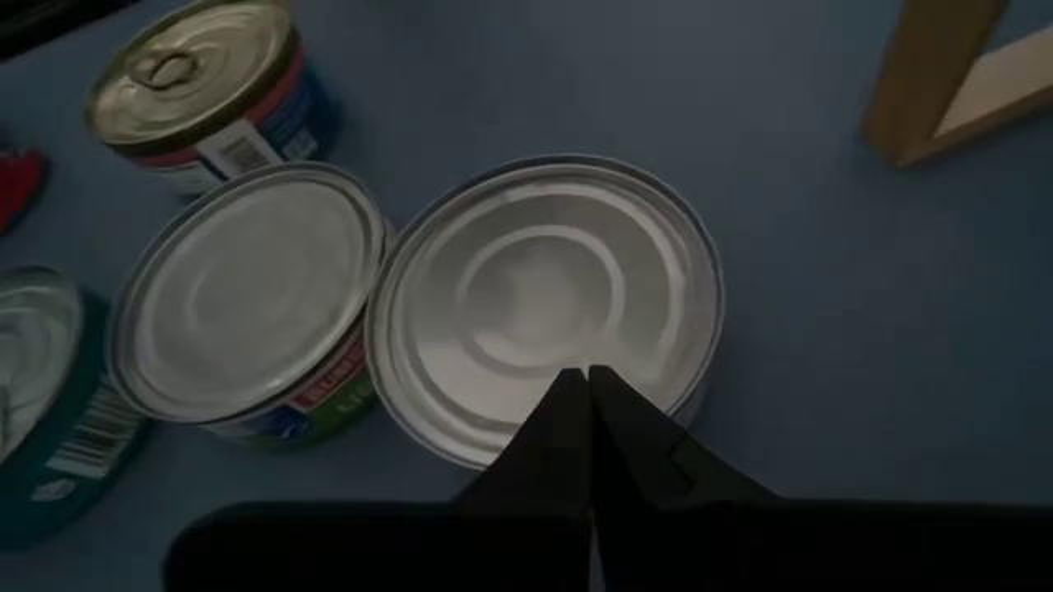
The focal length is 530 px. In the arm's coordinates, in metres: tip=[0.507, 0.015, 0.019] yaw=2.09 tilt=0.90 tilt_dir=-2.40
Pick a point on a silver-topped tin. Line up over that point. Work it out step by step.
Silver-topped tin: pixel (543, 296)
Spot straight below the gripper: (603, 427)
Gap right in the image ≈ -0.010 m
Gap up in the image ≈ 0.030 m
Image right, in the arm's axes = (cos(yaw), sin(yaw)) = (cos(2.09), sin(2.09)) = (-0.496, 0.868)
Image up, in the arm's axes = (-sin(yaw), cos(yaw)) = (-0.868, -0.496)
Move = gap right × image right + gap up × image up = -0.010 × (-0.496, 0.868) + 0.030 × (-0.868, -0.496) = (-0.021, -0.024) m
Target = tip + move = (0.507, 0.015) + (-0.021, -0.024) = (0.486, -0.009) m
Distance to move = √((-0.021)² + (-0.024)²) = 0.032 m
Lined up before moving (within 0.02 m)? 0.032 ≥ 0.02, so no
